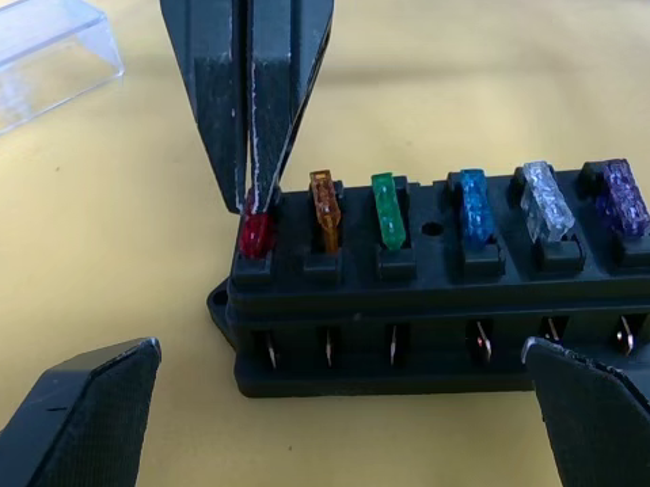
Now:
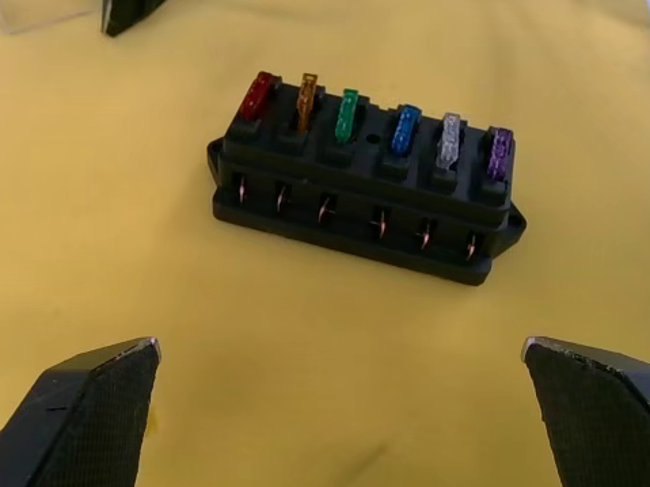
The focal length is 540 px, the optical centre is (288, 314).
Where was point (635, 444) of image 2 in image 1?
on the gripper
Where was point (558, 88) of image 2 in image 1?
[575, 88]
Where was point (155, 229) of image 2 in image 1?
hidden
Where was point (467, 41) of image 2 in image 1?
[448, 59]
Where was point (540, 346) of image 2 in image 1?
on the gripper
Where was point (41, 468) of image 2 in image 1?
on the gripper
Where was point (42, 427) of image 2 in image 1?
on the gripper
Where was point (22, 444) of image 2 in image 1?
on the gripper
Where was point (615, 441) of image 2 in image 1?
on the gripper
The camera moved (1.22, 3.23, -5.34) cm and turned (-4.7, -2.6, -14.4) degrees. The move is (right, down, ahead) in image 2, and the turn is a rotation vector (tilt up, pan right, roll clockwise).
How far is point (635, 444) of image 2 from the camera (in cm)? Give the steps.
Match in image 1: it moves with the camera, so can't triangulate
Estimated depth ≈ 7.0 cm
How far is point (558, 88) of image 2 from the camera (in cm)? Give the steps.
Match in image 1: (575, 88)
Lens distortion: small
Corrected for the turn = (575, 88) rotated by (4.7, 2.6, 14.4) degrees = (674, 115)
Shift in x = 674 − 558 = 116 px
Pixels from centre = 674 − 288 = 386 px
Depth = (focal length × move right − pixels from centre × move ahead) ÷ shift = (540 × 1.22 − 386 × (-5.34)) ÷ 116 = (658.8 − (-2061.24)) ÷ 116 = 2720.04 ÷ 116 = 23.4 cm
